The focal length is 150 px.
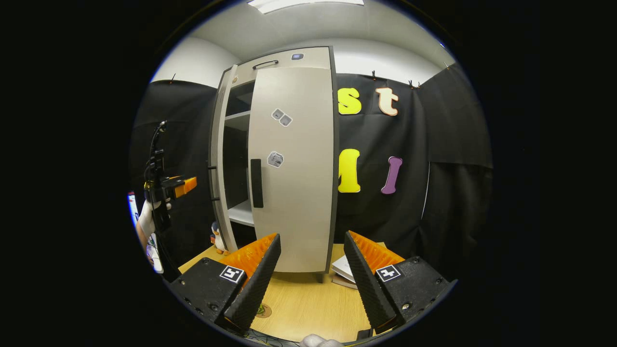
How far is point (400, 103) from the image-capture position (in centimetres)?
74.4

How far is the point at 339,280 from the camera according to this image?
50.2cm

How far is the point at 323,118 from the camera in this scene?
376 millimetres

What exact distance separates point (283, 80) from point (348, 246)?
53.8cm

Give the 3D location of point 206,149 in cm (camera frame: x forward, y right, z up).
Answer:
(100.5, -91.0, 36.2)

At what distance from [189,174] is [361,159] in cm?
135.8

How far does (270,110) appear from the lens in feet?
1.262

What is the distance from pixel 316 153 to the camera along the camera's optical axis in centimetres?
40.2

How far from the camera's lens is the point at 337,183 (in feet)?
1.382

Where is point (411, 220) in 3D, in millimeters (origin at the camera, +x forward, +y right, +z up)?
(927, 838, -324)

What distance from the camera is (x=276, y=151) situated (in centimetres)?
41.0

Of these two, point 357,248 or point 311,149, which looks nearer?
point 357,248

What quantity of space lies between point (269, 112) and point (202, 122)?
1.065 m

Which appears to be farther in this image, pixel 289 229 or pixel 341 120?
pixel 341 120

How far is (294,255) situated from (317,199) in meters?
0.272

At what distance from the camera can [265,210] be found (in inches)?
17.91

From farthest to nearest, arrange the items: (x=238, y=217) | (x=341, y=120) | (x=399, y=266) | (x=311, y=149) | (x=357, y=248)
(x=341, y=120) → (x=238, y=217) → (x=311, y=149) → (x=357, y=248) → (x=399, y=266)

